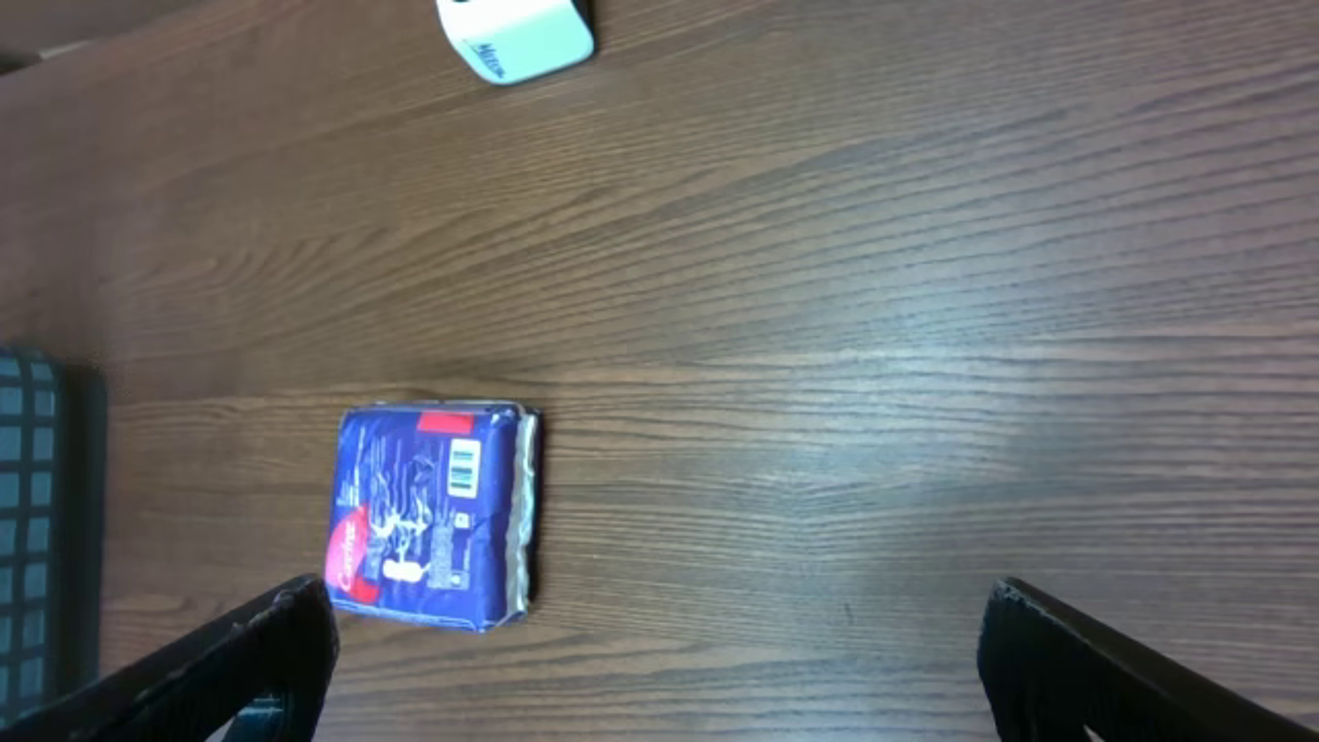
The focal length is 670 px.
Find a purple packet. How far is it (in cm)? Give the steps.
Position in the image: (433, 512)
Edges: (424, 624), (438, 402)
Apparent span = sqrt((438 - 424)^2 + (624 - 402)^2) = 222 px
Physical span: about 13.1 cm
Distance from the camera = focal length * physical span / apparent span = 670 * 13.1 / 222 = 39.5 cm
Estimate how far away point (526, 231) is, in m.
0.46
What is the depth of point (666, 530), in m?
0.40
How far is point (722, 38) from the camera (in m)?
0.43
